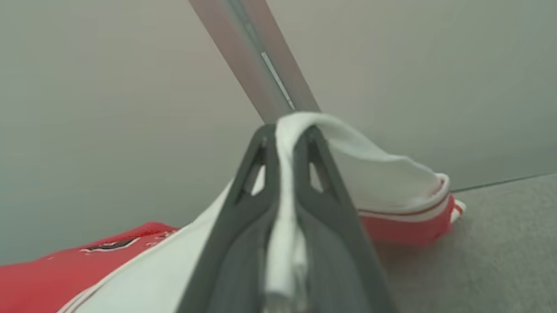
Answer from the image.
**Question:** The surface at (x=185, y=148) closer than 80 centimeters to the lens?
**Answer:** yes

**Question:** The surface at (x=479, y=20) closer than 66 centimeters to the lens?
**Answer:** yes

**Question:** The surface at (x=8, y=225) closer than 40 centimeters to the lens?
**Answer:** no

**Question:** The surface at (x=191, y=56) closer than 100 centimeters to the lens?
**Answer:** yes

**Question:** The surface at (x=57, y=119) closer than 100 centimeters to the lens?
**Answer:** yes

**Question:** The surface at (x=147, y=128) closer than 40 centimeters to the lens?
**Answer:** no

